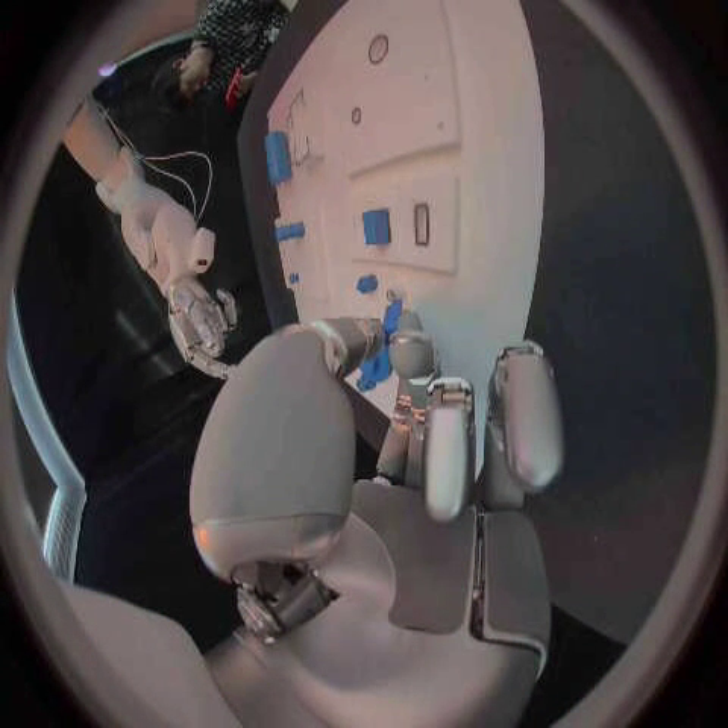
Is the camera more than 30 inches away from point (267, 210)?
nope
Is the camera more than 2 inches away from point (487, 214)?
yep
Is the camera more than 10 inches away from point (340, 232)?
nope
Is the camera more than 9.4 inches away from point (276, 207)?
yep
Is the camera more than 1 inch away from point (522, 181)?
yep
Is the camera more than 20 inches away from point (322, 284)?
nope
